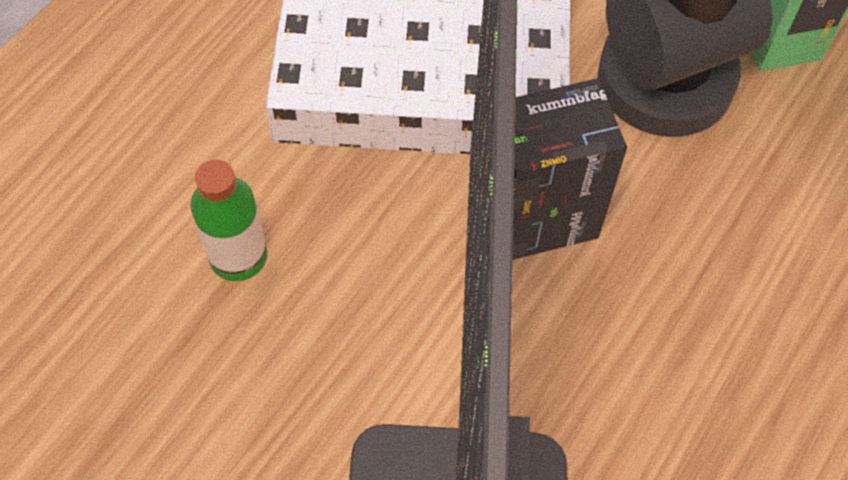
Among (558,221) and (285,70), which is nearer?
(558,221)

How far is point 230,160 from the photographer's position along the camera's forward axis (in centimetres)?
101.7

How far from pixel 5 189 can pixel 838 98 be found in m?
0.769

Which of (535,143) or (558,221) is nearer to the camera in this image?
(535,143)

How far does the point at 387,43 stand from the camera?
3.312 ft

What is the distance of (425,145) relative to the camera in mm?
1013

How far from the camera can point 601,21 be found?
3.595 feet

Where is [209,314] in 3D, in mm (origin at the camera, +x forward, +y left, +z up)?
(945, 180, -63)

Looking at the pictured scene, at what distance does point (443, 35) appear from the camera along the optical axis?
3.328ft

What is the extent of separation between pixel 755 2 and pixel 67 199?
61.8 cm

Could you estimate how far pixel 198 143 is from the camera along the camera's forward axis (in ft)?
3.362

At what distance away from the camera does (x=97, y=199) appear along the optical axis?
996 millimetres

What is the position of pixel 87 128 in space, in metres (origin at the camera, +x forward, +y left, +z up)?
(1.031, 0.309, 0.102)

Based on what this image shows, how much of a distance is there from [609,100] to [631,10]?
0.351 feet

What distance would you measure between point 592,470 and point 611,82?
0.354m

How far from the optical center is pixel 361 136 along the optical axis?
1.007m
